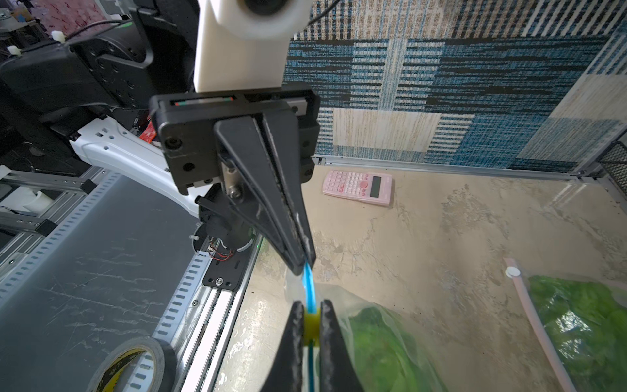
From where this photo was taken, how far away is the pink calculator? Approx. 0.511 metres.
What size is the pink calculator along its longest edge? Approx. 0.155 metres.
